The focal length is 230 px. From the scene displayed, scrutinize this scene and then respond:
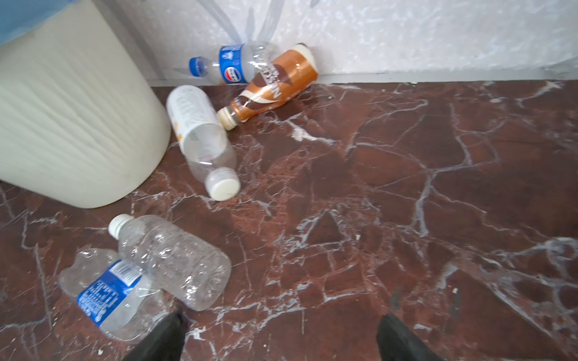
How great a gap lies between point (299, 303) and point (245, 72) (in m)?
0.339

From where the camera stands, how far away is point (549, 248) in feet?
0.803

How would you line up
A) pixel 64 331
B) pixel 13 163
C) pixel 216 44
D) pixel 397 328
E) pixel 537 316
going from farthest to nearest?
pixel 216 44 > pixel 64 331 > pixel 13 163 > pixel 537 316 > pixel 397 328

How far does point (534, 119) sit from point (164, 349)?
17.35 inches

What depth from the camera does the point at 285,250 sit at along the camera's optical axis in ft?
0.924

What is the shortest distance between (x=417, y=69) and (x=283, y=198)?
1.003 ft

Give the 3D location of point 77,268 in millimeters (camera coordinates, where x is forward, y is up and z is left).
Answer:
(257, -97, 248)

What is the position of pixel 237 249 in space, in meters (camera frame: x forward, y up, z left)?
(0.291, -0.082, 0.066)

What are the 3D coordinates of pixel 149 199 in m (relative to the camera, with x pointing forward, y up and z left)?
(0.347, -0.028, 0.215)

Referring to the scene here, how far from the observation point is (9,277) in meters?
0.322

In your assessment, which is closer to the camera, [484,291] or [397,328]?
[397,328]

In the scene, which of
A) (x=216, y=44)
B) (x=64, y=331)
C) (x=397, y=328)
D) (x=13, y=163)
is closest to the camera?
(x=397, y=328)

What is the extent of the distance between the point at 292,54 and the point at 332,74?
100 mm

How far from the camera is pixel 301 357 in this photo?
22.9cm

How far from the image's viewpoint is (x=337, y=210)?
0.968 feet

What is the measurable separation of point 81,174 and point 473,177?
49.0 centimetres

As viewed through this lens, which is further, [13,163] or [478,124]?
[478,124]

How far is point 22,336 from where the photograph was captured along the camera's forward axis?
27.9 cm

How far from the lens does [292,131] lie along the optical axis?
36.4 centimetres

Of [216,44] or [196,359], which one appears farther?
[216,44]

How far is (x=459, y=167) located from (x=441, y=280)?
13.4 centimetres

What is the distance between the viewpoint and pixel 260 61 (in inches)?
15.21

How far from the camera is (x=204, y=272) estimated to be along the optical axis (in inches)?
8.96
